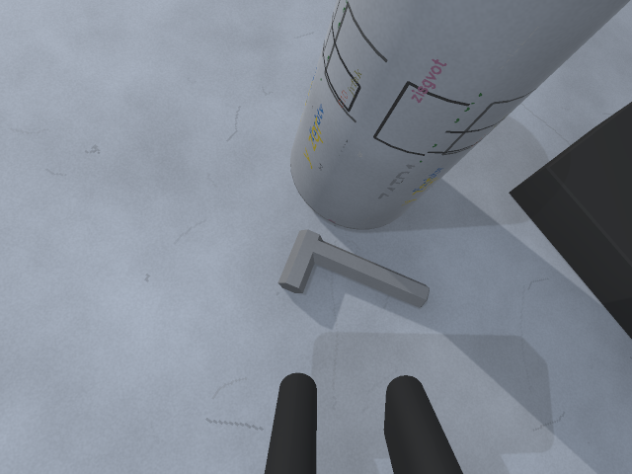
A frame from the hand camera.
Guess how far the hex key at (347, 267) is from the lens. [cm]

Along the camera's viewing axis, the hex key at (347, 267) is 14.7cm out.

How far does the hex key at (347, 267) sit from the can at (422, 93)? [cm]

Taking depth into account, the can at (422, 93) and the hex key at (347, 267) are 7.4cm apart.

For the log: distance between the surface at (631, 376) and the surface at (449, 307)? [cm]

Taking depth into account, the surface at (631, 376) and the surface at (449, 307) are 8.1cm apart.

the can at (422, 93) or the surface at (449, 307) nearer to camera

Of the can at (422, 93) and the surface at (449, 307), the one in front from the camera's view is the can at (422, 93).

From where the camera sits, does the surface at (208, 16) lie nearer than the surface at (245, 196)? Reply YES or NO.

NO.

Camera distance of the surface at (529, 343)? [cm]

The distance between the camera and the surface at (529, 343) comes out to 16.1cm.

